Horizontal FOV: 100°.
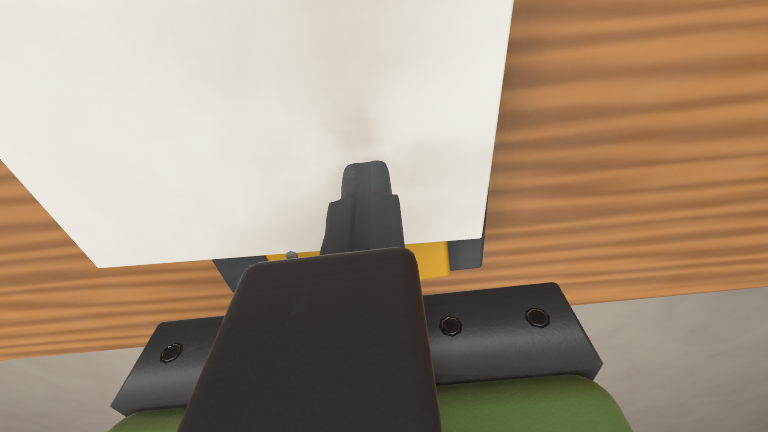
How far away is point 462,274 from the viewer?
342 millimetres

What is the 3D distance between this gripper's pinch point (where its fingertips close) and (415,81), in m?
0.058

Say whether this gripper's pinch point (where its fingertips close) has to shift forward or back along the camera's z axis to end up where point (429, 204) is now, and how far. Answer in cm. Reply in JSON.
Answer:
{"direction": "forward", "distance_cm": 5.0}

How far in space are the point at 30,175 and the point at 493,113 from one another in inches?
10.51

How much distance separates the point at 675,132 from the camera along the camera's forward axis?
24.9 cm

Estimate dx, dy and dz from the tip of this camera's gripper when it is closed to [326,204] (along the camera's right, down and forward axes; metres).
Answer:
(-0.030, 0.007, 0.048)

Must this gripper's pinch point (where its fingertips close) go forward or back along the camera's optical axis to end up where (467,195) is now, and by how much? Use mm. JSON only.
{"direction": "forward", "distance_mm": 47}

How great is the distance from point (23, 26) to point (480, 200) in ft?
0.795

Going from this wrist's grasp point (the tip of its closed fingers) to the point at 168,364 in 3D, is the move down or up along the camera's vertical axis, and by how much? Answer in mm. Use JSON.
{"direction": "down", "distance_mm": 46}

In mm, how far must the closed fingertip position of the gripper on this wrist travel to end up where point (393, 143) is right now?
38

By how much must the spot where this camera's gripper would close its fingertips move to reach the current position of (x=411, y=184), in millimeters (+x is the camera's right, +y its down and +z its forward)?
(24, -5, 41)

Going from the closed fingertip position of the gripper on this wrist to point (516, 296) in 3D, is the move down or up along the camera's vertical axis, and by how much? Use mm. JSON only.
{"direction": "down", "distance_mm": 32}

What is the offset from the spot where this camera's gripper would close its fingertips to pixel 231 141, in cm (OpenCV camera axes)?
(-7.7, -2.7, 2.1)

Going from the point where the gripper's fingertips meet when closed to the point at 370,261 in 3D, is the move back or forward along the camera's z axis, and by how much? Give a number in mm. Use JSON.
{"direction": "back", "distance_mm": 103}

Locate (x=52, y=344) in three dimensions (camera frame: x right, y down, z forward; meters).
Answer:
(-0.413, 0.160, 0.401)

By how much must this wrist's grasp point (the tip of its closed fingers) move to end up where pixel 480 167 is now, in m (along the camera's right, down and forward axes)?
(0.065, -0.015, 0.035)

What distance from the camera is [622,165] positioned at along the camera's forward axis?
0.873 ft

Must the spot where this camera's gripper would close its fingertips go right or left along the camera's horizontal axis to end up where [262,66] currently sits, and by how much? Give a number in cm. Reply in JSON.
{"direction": "left", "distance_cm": 5.1}

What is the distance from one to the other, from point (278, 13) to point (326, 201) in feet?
0.334

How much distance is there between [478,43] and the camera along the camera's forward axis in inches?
5.97
